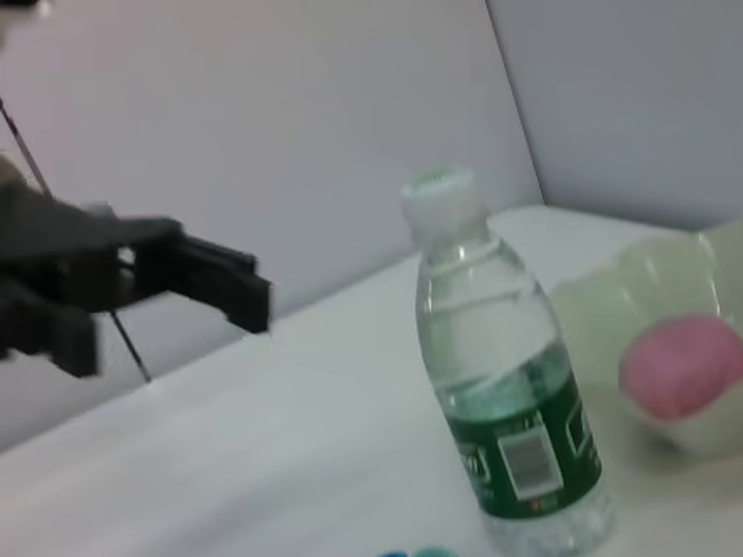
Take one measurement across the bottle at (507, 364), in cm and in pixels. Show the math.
Physical size ≈ 5.7 cm
Endpoints: (434, 390), (563, 345)
Apparent size = √((563 - 434)² + (390 - 345)²) = 137 px
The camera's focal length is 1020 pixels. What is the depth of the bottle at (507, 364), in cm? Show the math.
Distance from the camera = focal length · physical size / apparent size = 1020 · 5.7 / 137 = 42.4 cm
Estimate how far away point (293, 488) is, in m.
0.60
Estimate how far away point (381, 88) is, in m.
0.87
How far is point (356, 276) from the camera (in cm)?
91.1
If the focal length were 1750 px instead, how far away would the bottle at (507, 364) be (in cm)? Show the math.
Distance from the camera = focal length · physical size / apparent size = 1750 · 5.7 / 137 = 72.8 cm
